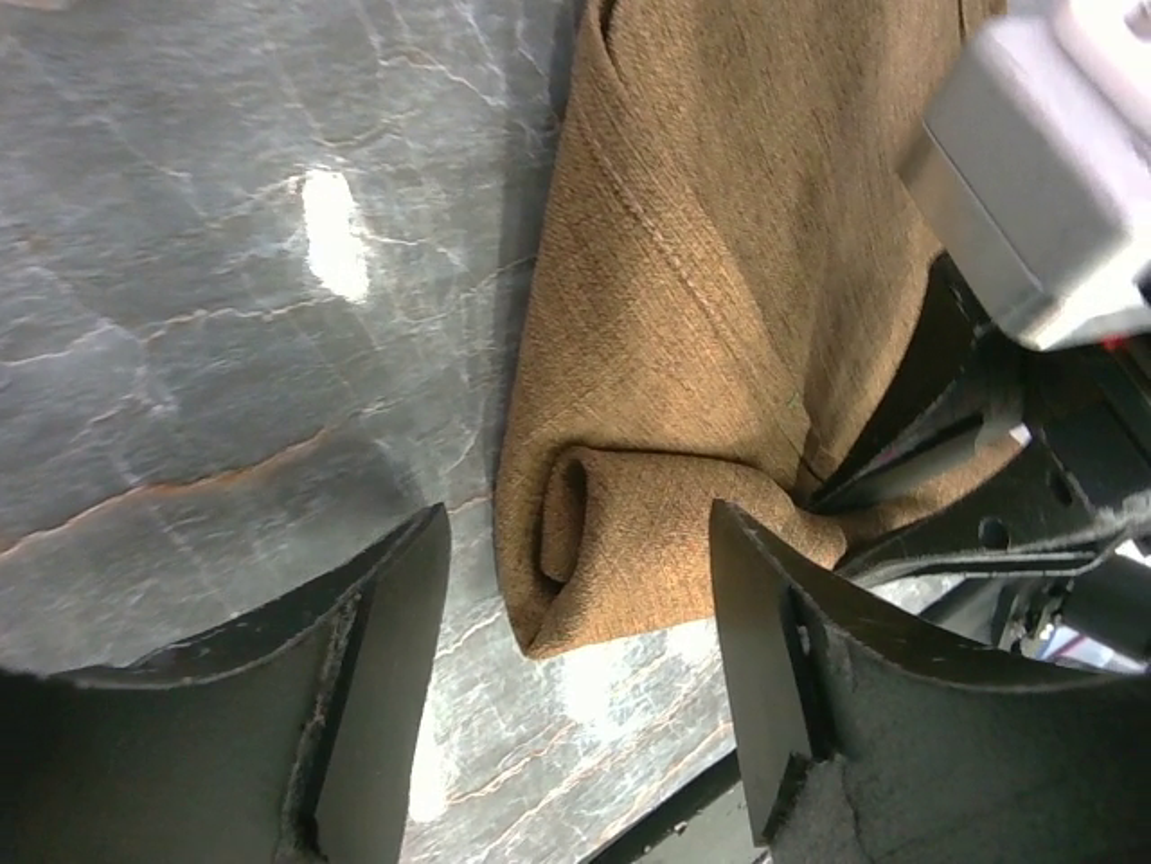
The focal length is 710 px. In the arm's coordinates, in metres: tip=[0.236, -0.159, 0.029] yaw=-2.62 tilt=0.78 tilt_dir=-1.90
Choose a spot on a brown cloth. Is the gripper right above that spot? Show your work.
Brown cloth: pixel (738, 251)
Where the gripper would land: (529, 490)
Error right in the image ≈ 0.067 m
Error up in the image ≈ 0.048 m
Image right, in the arm's axes = (cos(yaw), sin(yaw)) = (cos(-2.62), sin(-2.62)) = (-0.867, -0.498)
Image up, in the arm's axes = (-sin(yaw), cos(yaw)) = (0.498, -0.867)
Move = error right * image right + error up * image up = 0.067 * (-0.867, -0.498) + 0.048 * (0.498, -0.867) = (-0.034, -0.075) m
New position = tip + move = (0.236, -0.159) + (-0.034, -0.075) = (0.202, -0.234) m
Length of the move = sqrt((-0.034)^2 + (-0.075)^2) = 0.082 m
Lined up (within 0.02 m)? 0.082 >= 0.02, so no
